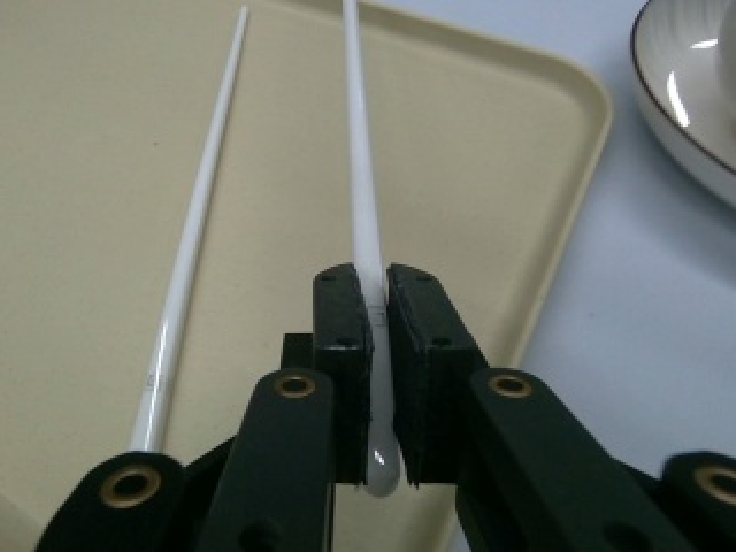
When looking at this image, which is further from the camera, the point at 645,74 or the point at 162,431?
the point at 645,74

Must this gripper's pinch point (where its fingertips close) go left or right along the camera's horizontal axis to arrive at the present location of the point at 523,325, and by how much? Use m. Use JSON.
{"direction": "right", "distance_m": 0.048}

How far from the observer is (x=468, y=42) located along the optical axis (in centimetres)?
24.0

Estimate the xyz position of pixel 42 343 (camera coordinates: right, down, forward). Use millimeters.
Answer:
(-105, 22, 152)

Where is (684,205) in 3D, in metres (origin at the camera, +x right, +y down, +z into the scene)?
(0.121, -0.027, 0.201)

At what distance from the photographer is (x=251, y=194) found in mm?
191

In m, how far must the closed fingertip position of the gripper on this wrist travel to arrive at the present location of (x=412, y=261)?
0.068

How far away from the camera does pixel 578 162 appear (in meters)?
0.203

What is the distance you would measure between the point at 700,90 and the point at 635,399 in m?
0.144

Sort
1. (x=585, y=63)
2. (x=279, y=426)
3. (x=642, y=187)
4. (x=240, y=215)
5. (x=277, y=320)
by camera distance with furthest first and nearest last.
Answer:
1. (x=585, y=63)
2. (x=642, y=187)
3. (x=240, y=215)
4. (x=277, y=320)
5. (x=279, y=426)

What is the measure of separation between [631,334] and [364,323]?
0.120 metres

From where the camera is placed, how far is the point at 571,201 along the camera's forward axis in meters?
0.182

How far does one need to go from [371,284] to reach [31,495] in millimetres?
110

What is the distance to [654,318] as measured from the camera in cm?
17.2

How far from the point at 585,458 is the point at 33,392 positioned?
0.153m

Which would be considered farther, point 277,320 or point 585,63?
point 585,63

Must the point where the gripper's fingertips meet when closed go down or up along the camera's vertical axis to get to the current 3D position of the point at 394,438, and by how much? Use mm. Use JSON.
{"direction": "down", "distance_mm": 20}

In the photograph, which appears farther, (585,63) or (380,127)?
(585,63)

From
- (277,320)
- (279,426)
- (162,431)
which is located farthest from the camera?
(277,320)

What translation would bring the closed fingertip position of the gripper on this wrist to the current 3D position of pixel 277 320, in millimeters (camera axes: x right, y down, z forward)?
(-29, 6, 48)

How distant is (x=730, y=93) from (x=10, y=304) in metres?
0.260

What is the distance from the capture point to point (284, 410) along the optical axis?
0.065 meters

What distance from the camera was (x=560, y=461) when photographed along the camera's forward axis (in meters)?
0.057

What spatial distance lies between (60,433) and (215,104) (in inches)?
5.88

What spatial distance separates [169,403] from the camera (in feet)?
0.472

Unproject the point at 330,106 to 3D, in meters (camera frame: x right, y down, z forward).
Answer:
(-0.017, -0.075, 0.222)

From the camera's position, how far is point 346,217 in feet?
0.613
